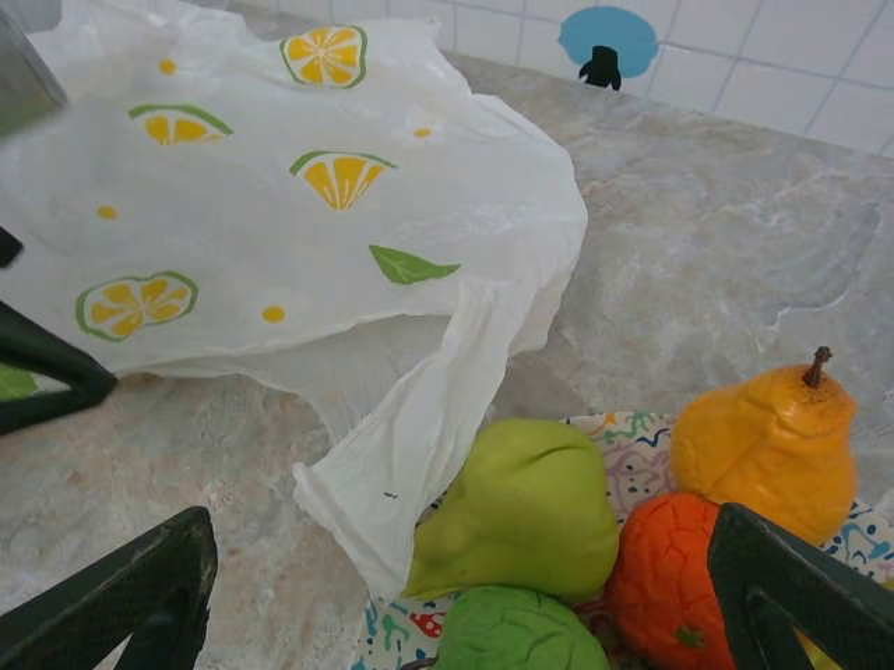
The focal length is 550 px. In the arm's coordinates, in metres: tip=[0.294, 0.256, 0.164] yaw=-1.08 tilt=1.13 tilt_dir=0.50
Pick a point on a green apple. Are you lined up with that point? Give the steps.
Green apple: pixel (510, 631)
Spot straight below the gripper: (466, 636)
Error right in the picture ≈ 0.013 m
Error up in the picture ≈ 0.001 m
Picture right, in the arm's axes = (cos(yaw), sin(yaw)) = (cos(-1.08), sin(-1.08)) = (0.471, -0.882)
Picture up, in the arm's axes = (-sin(yaw), cos(yaw)) = (0.882, 0.471)
Move = error right · picture right + error up · picture up = 0.013 · (0.471, -0.882) + 0.001 · (0.882, 0.471) = (0.007, -0.011) m
New position = tip + move = (0.294, 0.256) + (0.007, -0.011) = (0.301, 0.245) m
Length of the move = √(0.007² + (-0.011)²) = 0.013 m
Lined up (within 0.02 m)? 0.013 < 0.02, so yes
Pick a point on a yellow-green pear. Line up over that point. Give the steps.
Yellow-green pear: pixel (520, 505)
Spot straight below the gripper: (466, 636)
Error right in the picture ≈ 0.019 m
Error up in the picture ≈ 0.039 m
Picture right, in the arm's axes = (cos(yaw), sin(yaw)) = (cos(-1.08), sin(-1.08)) = (0.471, -0.882)
Picture up, in the arm's axes = (-sin(yaw), cos(yaw)) = (0.882, 0.471)
Move = error right · picture right + error up · picture up = 0.019 · (0.471, -0.882) + 0.039 · (0.882, 0.471) = (0.043, 0.002) m
New position = tip + move = (0.294, 0.256) + (0.043, 0.002) = (0.337, 0.258) m
Length of the move = √(0.043² + 0.002²) = 0.043 m
Lined up to begin with (within 0.02 m)? 0.043 ≥ 0.02, so no
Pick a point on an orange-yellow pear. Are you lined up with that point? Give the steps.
Orange-yellow pear: pixel (764, 444)
Spot straight below the gripper: (466, 636)
Error right in the picture ≈ 0.109 m
Error up in the picture ≈ 0.061 m
Picture right, in the arm's axes = (cos(yaw), sin(yaw)) = (cos(-1.08), sin(-1.08)) = (0.471, -0.882)
Picture up, in the arm's axes = (-sin(yaw), cos(yaw)) = (0.882, 0.471)
Move = error right · picture right + error up · picture up = 0.109 · (0.471, -0.882) + 0.061 · (0.882, 0.471) = (0.105, -0.067) m
New position = tip + move = (0.294, 0.256) + (0.105, -0.067) = (0.399, 0.189) m
Length of the move = √(0.105² + (-0.067)²) = 0.125 m
Lined up (within 0.02 m)? 0.125 ≥ 0.02, so no
